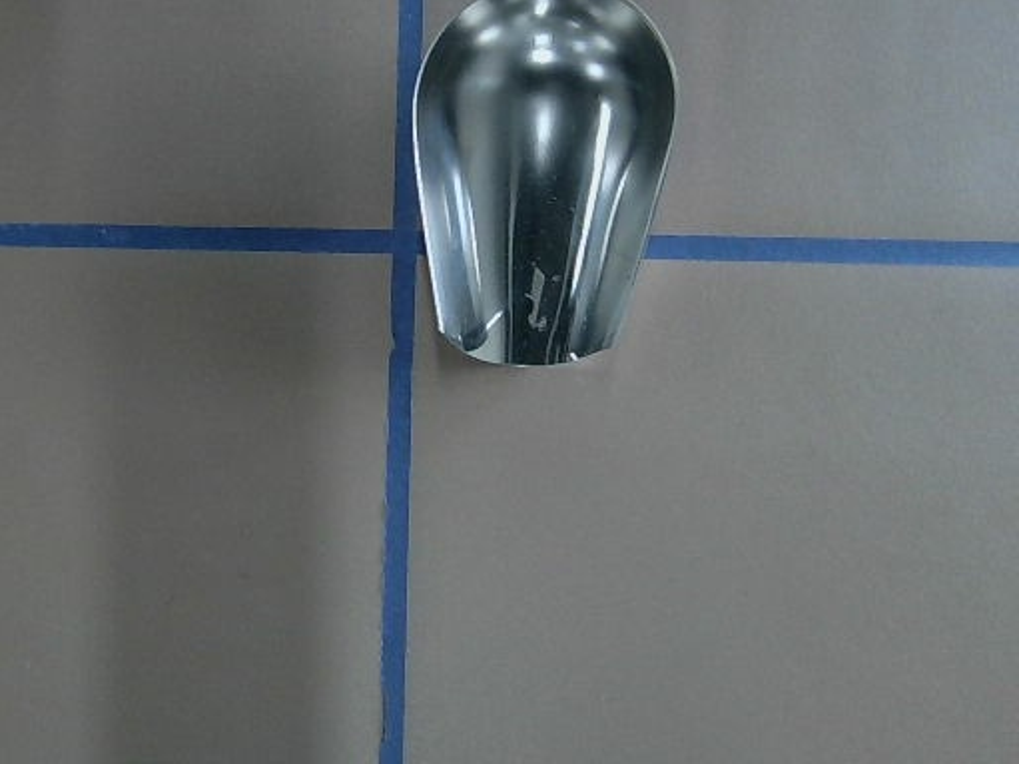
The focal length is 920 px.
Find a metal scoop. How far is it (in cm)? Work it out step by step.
Pixel: (543, 120)
Edges: (417, 85), (675, 85)
Size in pixels = 675 - 417 = 258 px
Actual size ≈ 9.4 cm
Depth = focal length × actual size / size in pixels = 920 × 9.4 / 258 = 33.5 cm
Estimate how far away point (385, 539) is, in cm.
37.6
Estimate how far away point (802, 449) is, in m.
0.37
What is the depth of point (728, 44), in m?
0.38
